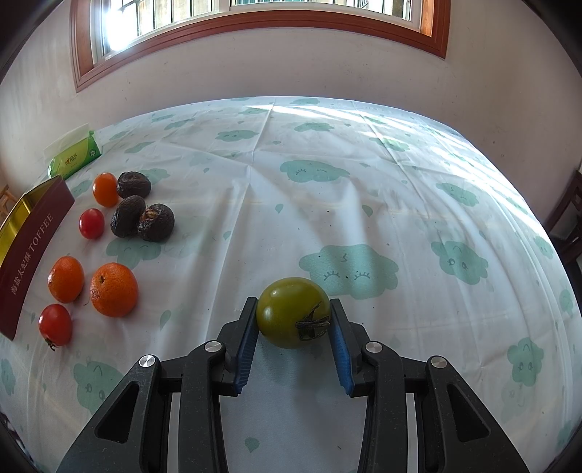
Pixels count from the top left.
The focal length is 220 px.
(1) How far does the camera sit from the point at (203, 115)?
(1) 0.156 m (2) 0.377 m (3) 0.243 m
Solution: 2
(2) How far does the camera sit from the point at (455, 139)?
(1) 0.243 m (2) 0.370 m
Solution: 2
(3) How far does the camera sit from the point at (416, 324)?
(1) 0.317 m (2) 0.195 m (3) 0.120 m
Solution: 3
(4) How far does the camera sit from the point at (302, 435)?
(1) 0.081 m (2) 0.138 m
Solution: 1
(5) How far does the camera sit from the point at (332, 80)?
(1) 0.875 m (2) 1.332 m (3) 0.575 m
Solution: 3
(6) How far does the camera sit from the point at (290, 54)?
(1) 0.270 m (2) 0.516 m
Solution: 2
